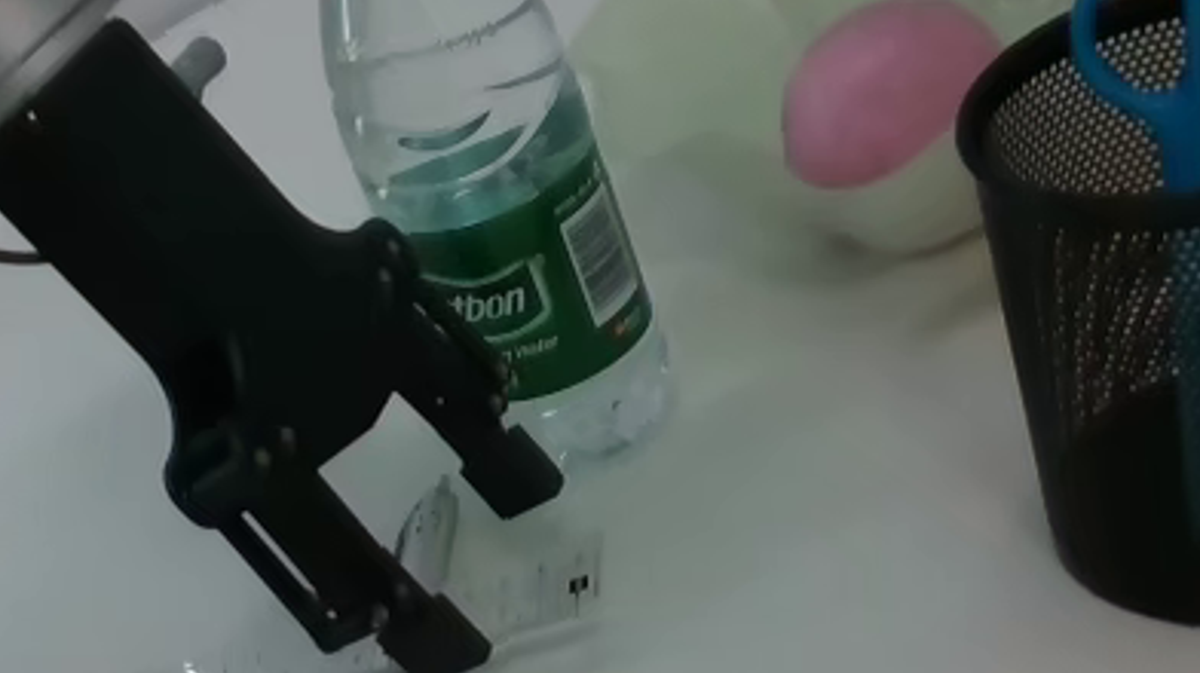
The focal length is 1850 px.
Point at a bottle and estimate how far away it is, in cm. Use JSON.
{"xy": [479, 203], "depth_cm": 44.4}
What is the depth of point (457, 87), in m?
0.433
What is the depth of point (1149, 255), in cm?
32.3
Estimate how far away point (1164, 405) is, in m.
0.345
